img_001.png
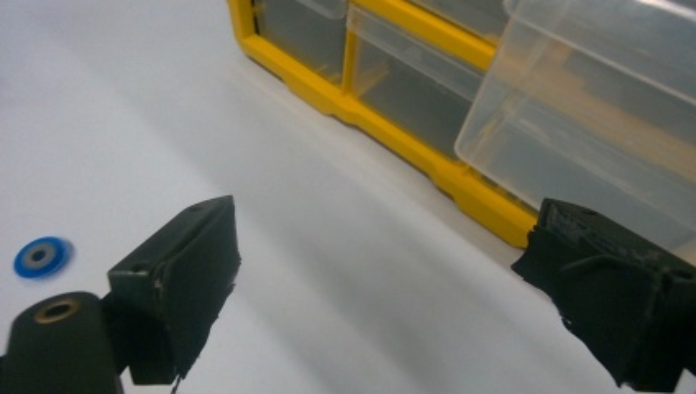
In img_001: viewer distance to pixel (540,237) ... 8.9 cm
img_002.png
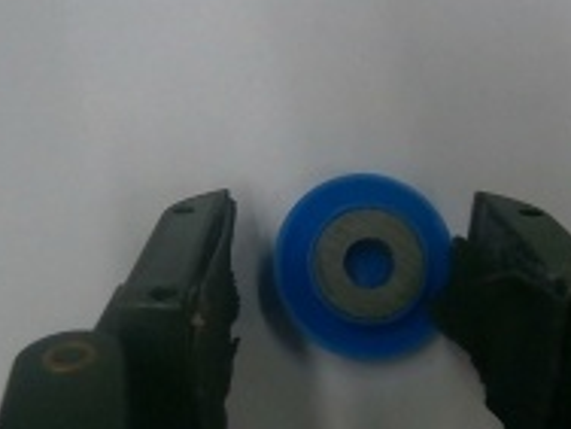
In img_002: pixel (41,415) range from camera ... 6.3 cm
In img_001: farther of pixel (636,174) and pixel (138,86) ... pixel (138,86)
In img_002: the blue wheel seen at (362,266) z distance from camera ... 10.6 cm
